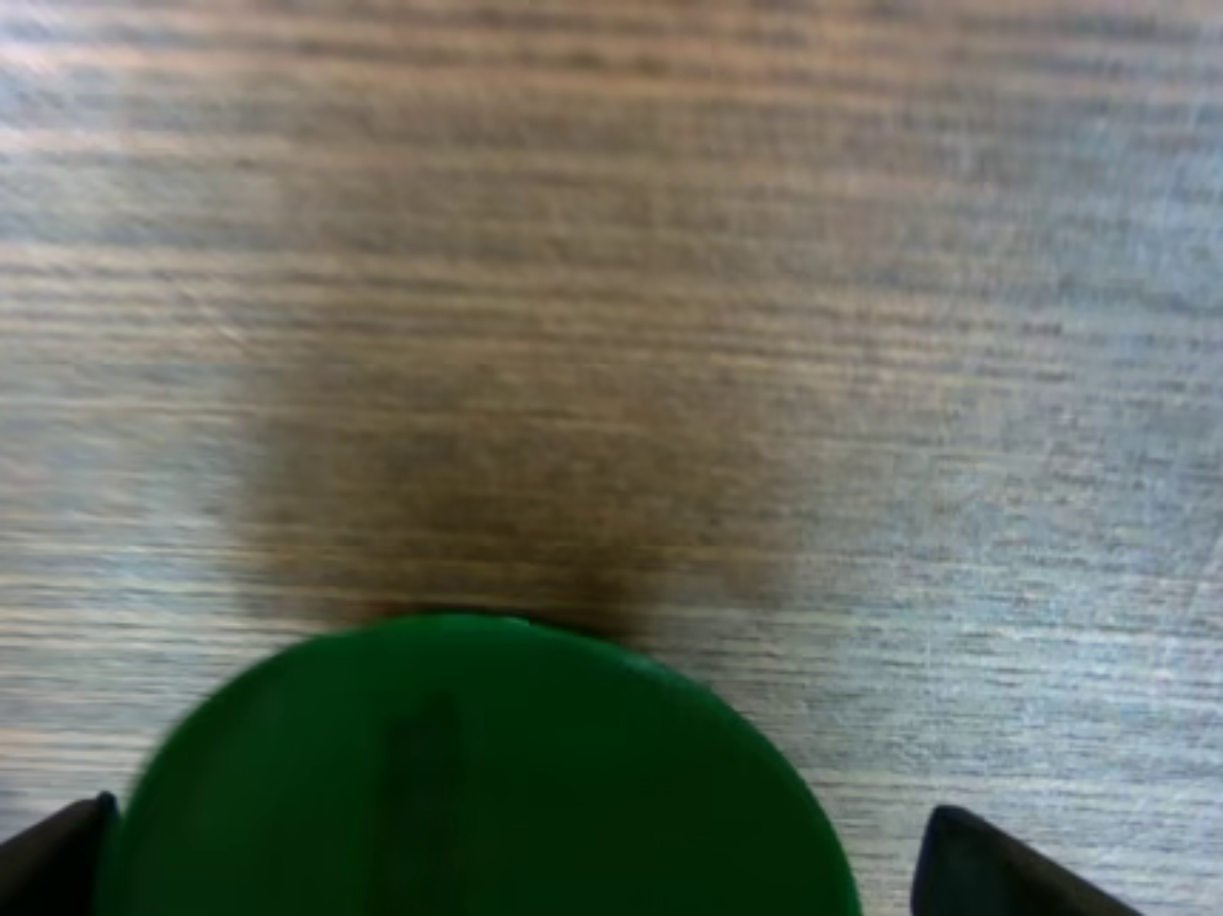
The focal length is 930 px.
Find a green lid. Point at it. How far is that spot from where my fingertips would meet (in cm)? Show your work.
Where the fingertips would meet: at (518, 848), depth ≈ 9.5 cm
Green lid: at (467, 826), depth ≈ 8.5 cm
Forward = object depth − fingertip depth = 8.5 − 9.5 = -1.0 cm
Right of the fingertips ≈ -0.5 cm
Down from the fingertips ≈ -0.6 cm
Distance = √(forward² + right² + down²) = √((-1.0)² + (-0.5)² + (-0.6)²) = 1.3 cm
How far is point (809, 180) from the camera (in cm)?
8.8
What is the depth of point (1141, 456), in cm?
10.1
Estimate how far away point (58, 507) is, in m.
0.105
